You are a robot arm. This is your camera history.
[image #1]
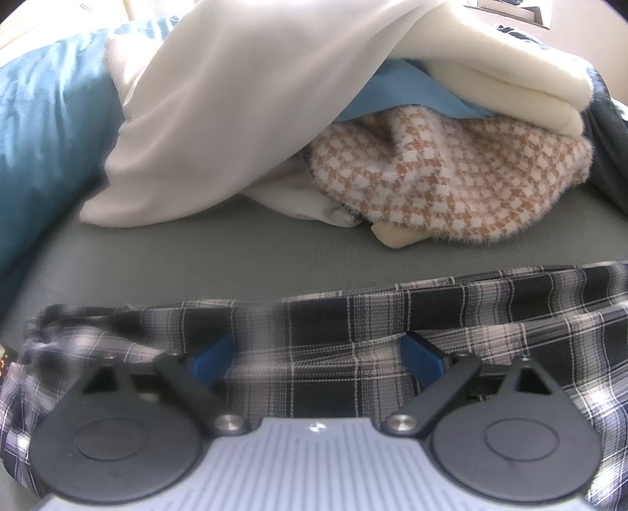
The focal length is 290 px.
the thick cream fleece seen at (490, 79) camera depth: 0.144 m
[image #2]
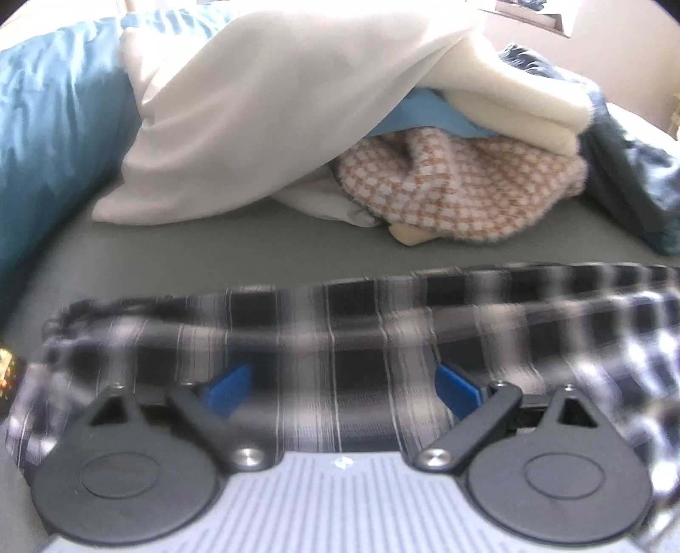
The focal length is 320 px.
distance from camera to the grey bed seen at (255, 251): 0.253 m
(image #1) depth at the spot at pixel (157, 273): 0.213 m
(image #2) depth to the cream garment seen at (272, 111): 0.198 m
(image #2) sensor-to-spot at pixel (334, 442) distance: 0.161 m
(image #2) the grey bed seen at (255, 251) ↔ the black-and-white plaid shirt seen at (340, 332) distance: 0.106 m
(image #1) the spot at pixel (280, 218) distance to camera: 0.224 m
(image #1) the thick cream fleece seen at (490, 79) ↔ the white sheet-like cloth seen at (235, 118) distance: 0.176 m
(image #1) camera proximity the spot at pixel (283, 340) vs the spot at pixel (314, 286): the spot at pixel (283, 340)
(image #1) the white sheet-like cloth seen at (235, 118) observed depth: 0.165 m
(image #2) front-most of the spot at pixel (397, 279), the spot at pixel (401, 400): the spot at pixel (401, 400)
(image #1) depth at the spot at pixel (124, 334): 0.163 m
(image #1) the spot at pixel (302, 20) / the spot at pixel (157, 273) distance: 0.207 m
